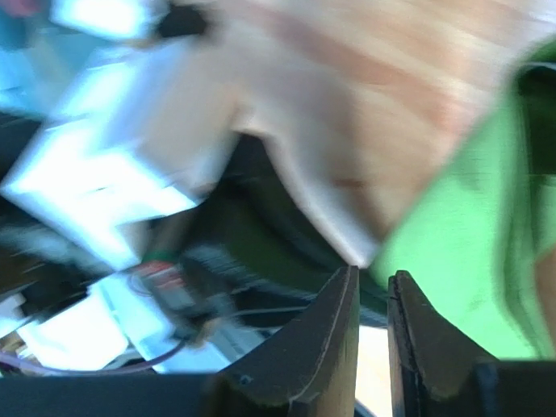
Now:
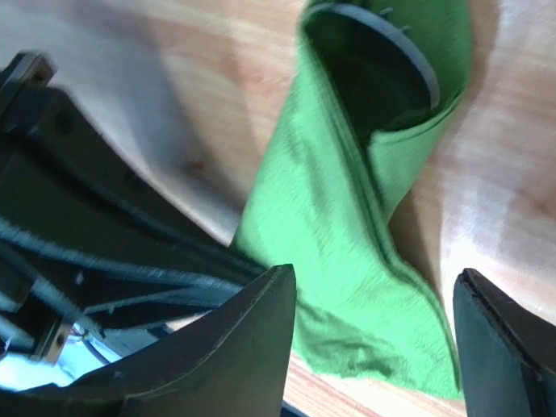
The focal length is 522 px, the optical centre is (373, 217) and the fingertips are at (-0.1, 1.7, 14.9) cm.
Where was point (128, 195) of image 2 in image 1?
[302, 228]
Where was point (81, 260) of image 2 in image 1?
[265, 285]
